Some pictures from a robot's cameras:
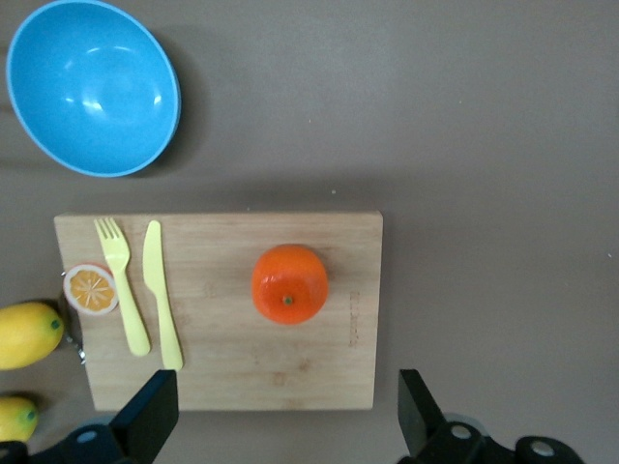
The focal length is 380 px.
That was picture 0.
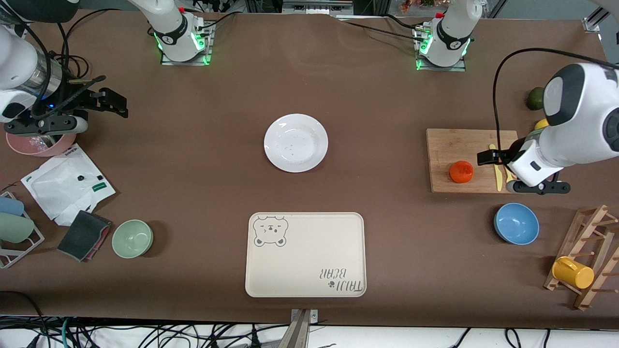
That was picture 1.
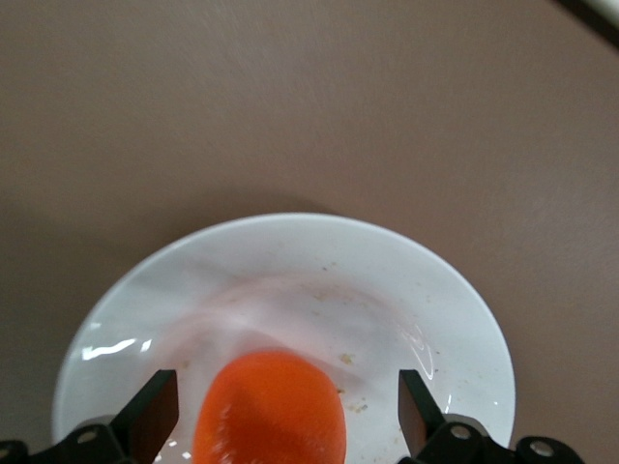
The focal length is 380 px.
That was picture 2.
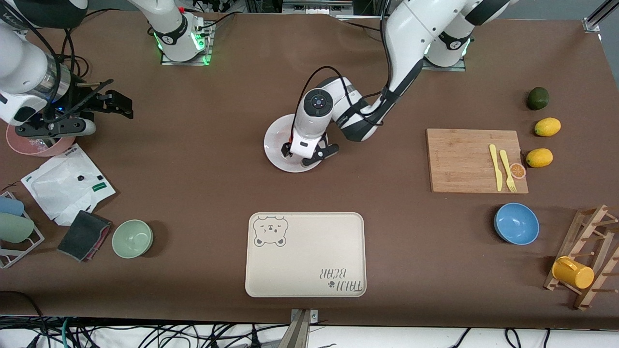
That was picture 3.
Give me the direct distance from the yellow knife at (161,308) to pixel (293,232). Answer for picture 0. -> Roughly 6.5 in
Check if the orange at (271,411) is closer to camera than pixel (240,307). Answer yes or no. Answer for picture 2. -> Yes
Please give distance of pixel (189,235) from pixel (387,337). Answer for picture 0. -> Roughly 9.7 in
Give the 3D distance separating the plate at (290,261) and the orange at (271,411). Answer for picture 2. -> Roughly 2.7 in
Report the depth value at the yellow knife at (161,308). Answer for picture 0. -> Roughly 15.7 in
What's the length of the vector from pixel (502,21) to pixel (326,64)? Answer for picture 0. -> Roughly 6.5 in
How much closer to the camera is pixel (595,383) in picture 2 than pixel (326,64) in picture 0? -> 4.5 in
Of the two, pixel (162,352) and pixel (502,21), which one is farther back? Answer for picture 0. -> Pixel (162,352)
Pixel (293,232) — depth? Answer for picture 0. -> Roughly 14.9 in
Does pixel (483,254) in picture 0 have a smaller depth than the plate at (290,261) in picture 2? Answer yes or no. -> No
